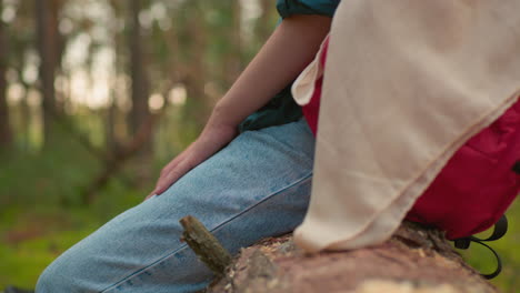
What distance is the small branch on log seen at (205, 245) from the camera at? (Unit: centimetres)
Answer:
109.3 cm
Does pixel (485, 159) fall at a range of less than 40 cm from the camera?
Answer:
no
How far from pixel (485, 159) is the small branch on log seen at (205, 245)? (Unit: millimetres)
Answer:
387 mm
